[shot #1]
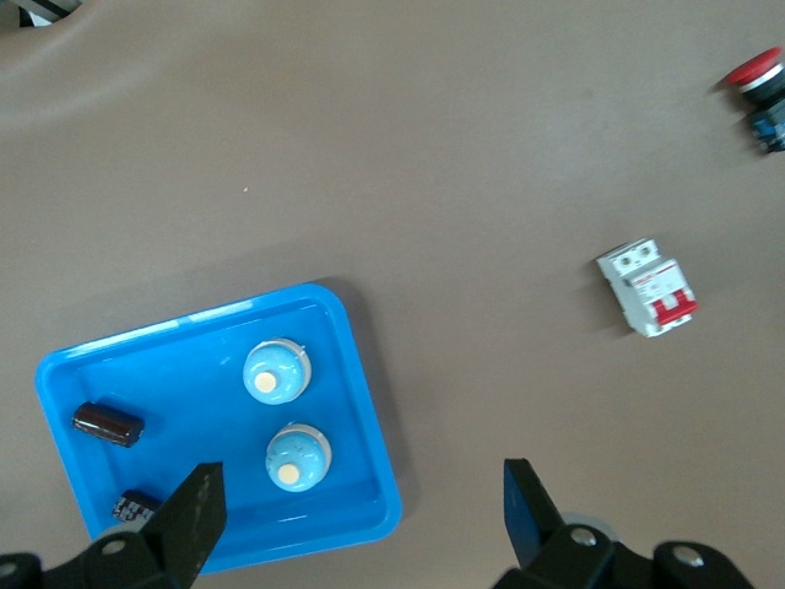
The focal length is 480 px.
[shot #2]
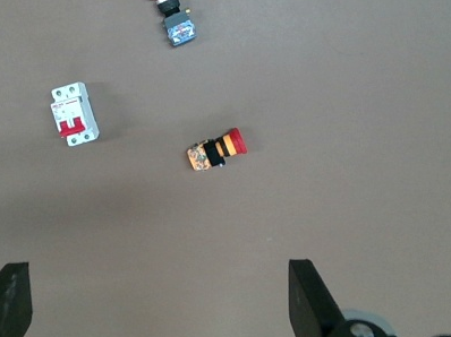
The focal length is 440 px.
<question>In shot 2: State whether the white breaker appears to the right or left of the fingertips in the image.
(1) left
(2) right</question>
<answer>(1) left</answer>
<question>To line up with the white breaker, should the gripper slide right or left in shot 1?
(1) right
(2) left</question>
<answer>(1) right</answer>
